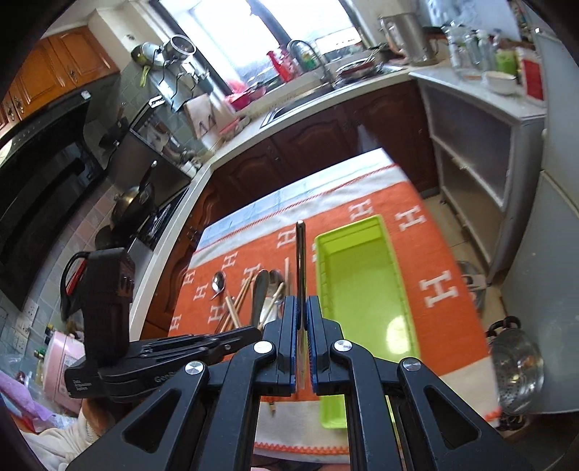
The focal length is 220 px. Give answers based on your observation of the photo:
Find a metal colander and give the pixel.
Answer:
[518, 370]

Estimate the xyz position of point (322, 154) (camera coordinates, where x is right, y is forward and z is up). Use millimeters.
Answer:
(113, 1011, 456)

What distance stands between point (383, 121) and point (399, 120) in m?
0.083

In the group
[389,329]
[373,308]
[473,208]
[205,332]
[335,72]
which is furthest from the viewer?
[335,72]

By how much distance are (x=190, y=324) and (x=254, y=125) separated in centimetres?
111.9

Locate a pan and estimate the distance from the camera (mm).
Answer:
(134,203), 715 mm

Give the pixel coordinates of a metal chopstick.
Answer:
[300,254]

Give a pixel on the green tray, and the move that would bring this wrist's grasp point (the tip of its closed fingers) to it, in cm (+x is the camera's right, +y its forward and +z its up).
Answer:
(362,286), offset (9.8, 20.5, -2.3)

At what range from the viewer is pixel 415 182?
43.01 inches

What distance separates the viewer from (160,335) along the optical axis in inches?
21.71

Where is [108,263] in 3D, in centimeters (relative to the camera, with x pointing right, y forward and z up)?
(-12.8, 10.8, -1.0)

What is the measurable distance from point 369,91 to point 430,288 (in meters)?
0.902

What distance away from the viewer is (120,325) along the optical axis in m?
0.109

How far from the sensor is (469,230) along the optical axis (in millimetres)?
811

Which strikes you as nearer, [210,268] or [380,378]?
[380,378]

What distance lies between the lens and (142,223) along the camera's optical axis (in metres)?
0.820

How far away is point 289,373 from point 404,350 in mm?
238

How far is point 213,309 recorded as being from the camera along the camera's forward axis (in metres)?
0.474

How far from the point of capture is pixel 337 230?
0.373 meters

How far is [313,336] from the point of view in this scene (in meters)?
0.088

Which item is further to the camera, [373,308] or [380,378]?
[373,308]
